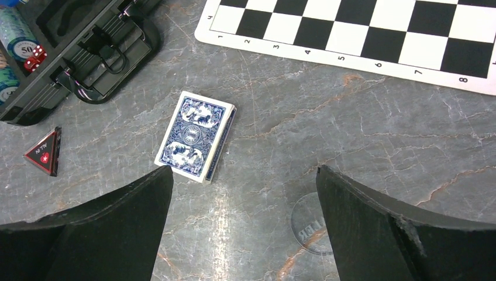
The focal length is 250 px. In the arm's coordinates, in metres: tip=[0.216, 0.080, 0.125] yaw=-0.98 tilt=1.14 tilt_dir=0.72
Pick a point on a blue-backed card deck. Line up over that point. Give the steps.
Blue-backed card deck: at (193, 141)
Where the gripper would land: (275, 183)
Offset right in the image ≈ -0.084 m
Offset up in the image ≈ 0.045 m
Image right, in the arm's axes = (cos(yaw), sin(yaw)) = (cos(-0.98), sin(-0.98)) = (0.557, -0.830)
Image up, in the arm's axes = (-sin(yaw), cos(yaw)) = (0.830, 0.557)
Move = offset right · image right + offset up · image up = -0.084 · (0.557, -0.830) + 0.045 · (0.830, 0.557) = (-0.009, 0.095) m
Goal = tip + move = (0.216, 0.080) + (-0.009, 0.095) = (0.207, 0.175) m
Distance to move = √((-0.009)² + 0.095²) = 0.095 m
Already lined up (within 0.02 m)? 0.095 ≥ 0.02, so no
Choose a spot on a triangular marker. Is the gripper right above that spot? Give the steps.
Triangular marker: at (42, 154)
Where the gripper would land: (275, 183)
Offset right in the image ≈ -0.320 m
Offset up in the image ≈ 0.042 m
Image right, in the arm's axes = (cos(yaw), sin(yaw)) = (cos(-0.98), sin(-0.98)) = (0.557, -0.830)
Image up, in the arm's axes = (-sin(yaw), cos(yaw)) = (0.830, 0.557)
Move = offset right · image right + offset up · image up = -0.320 · (0.557, -0.830) + 0.042 · (0.830, 0.557) = (-0.143, 0.289) m
Goal = tip + move = (0.216, 0.080) + (-0.143, 0.289) = (0.073, 0.369) m
Distance to move = √((-0.143)² + 0.289²) = 0.322 m
Lined up (within 0.02 m)? 0.322 ≥ 0.02, so no
